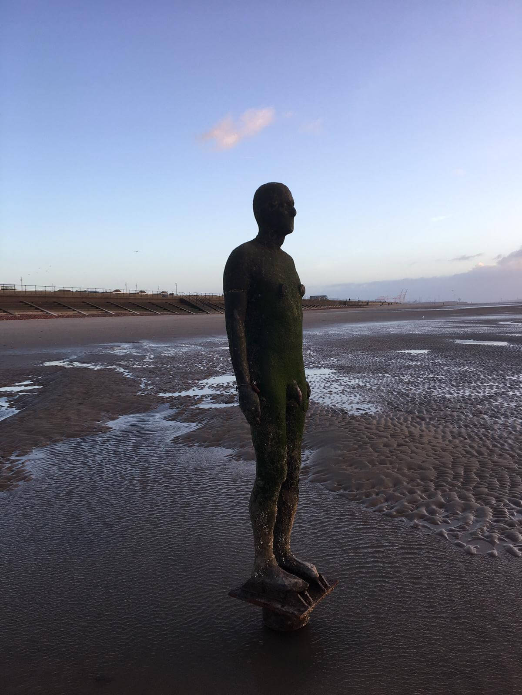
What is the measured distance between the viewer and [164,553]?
367 cm

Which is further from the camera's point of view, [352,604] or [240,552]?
[240,552]

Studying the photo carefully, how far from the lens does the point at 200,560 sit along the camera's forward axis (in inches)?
139

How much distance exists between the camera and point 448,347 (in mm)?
17484

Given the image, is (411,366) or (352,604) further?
(411,366)

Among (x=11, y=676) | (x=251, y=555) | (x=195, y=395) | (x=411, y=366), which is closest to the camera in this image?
(x=11, y=676)

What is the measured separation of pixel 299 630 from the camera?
2.74 metres

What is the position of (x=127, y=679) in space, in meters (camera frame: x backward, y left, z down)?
(-2.37, 0.67, 1.66)

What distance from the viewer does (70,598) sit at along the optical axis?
3098mm

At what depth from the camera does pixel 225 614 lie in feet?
9.61

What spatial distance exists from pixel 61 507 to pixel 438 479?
381cm

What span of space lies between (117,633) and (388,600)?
166 centimetres

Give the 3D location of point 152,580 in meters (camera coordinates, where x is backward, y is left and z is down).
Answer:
(-3.28, 0.75, 1.61)

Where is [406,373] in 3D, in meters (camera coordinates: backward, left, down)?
(-11.91, -3.65, 0.66)

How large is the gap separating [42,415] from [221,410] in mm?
3057

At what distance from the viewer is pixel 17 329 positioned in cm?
2780

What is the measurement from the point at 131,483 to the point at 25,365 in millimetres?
10506

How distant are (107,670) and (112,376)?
10.0 meters

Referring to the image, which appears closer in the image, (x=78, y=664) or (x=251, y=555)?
(x=78, y=664)

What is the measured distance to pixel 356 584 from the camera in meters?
3.20

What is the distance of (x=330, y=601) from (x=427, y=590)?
25.3 inches

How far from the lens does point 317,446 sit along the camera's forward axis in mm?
6359

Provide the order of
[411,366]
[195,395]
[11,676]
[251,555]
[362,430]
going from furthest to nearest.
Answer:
[411,366], [195,395], [362,430], [251,555], [11,676]
